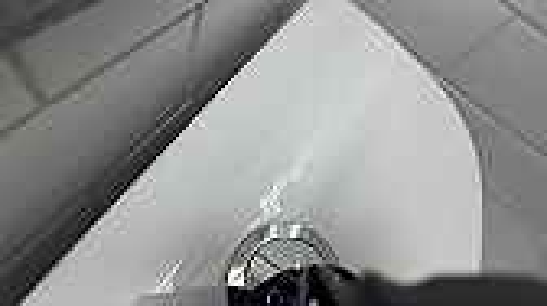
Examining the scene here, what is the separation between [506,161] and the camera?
32.7cm

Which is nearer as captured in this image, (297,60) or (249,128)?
(249,128)

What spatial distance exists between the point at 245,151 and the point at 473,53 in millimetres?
253

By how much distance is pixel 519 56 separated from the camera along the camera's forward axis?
262 millimetres

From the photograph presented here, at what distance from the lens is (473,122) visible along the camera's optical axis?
1.048 feet

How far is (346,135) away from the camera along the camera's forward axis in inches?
8.09

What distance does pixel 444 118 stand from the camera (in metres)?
0.228

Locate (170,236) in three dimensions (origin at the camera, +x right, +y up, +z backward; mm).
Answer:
(-56, -43, -167)

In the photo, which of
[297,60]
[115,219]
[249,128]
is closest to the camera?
[115,219]

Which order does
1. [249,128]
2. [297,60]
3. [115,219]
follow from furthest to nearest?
[297,60] → [249,128] → [115,219]

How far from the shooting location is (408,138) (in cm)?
20.9

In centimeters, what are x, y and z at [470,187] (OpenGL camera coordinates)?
(14.3, -1.9, -20.7)

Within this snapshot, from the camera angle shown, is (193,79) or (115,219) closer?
(115,219)

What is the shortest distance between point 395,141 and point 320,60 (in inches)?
3.48

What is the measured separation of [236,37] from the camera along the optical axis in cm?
23.3

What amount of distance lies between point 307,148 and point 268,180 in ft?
0.119

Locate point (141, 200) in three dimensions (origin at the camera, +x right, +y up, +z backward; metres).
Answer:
(-0.071, -0.022, -0.163)

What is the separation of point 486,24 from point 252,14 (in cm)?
21.4

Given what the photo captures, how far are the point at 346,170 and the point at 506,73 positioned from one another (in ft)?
0.685

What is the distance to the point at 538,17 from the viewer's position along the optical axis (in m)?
0.240

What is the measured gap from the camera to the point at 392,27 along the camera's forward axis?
1.028 ft

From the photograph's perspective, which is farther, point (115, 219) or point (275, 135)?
point (275, 135)

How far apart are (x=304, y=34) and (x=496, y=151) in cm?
25.8
